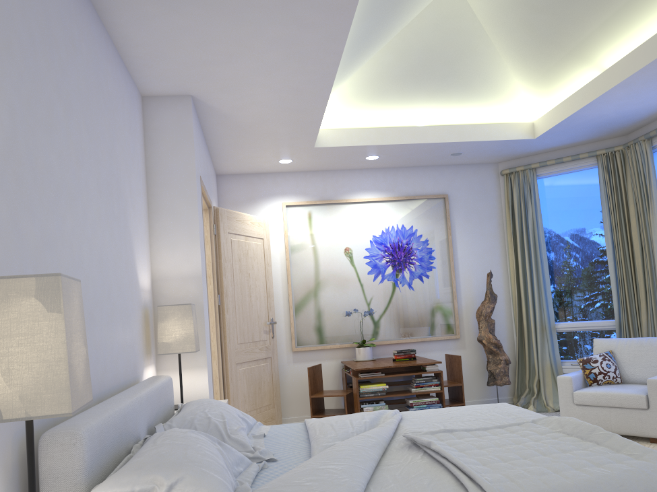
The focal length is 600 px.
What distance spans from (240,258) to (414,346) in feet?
6.51

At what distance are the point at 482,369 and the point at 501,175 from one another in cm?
200

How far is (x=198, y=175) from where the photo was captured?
3.91m

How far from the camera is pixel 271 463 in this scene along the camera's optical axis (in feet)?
7.51

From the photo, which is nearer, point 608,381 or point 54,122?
point 54,122

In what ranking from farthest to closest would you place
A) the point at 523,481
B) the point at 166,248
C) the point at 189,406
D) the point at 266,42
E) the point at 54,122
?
the point at 166,248, the point at 266,42, the point at 189,406, the point at 54,122, the point at 523,481

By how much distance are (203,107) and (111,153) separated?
4.30ft

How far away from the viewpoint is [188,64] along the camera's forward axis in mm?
3361

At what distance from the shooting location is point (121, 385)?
2.67 metres

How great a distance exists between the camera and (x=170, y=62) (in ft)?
10.9

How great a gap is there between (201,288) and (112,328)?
108 cm

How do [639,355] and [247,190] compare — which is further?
[247,190]

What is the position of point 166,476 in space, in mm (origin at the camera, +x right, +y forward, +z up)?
(-424, 1535, -603)

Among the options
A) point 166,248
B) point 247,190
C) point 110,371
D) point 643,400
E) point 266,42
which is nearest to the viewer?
point 110,371

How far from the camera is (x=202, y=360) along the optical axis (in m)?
3.61

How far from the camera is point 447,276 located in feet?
19.7

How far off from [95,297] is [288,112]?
7.52 feet

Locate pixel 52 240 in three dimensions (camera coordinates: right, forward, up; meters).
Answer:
(-0.88, 1.91, 0.02)

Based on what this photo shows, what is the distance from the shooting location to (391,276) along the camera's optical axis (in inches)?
234

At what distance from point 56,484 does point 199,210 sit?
243 cm

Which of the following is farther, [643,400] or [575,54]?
[575,54]

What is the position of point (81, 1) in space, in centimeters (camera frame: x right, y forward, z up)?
(-101, 250, 100)

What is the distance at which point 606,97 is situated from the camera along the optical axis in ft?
14.5
